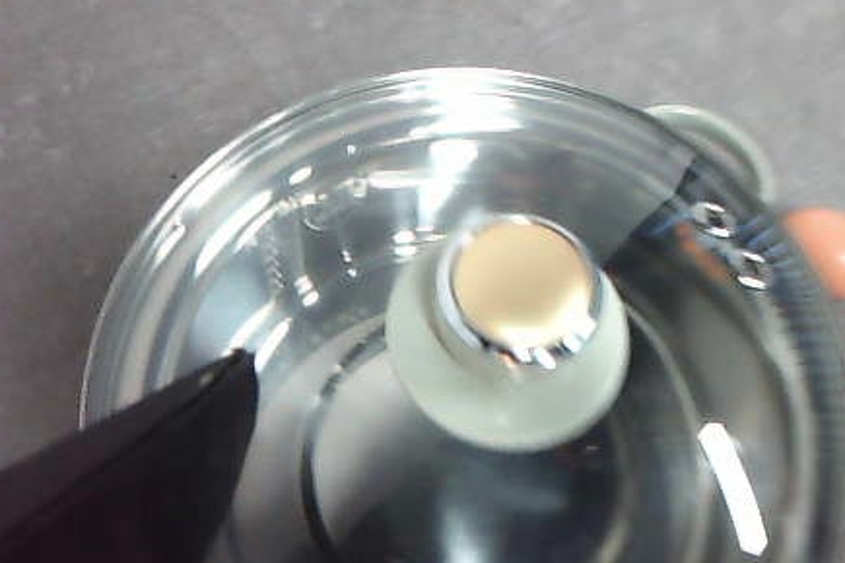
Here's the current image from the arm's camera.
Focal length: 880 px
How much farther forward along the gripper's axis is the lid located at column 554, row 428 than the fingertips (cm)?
8.8 cm
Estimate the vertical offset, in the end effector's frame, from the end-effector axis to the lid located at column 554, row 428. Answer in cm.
7.2 cm down
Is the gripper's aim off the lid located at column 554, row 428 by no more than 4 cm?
No
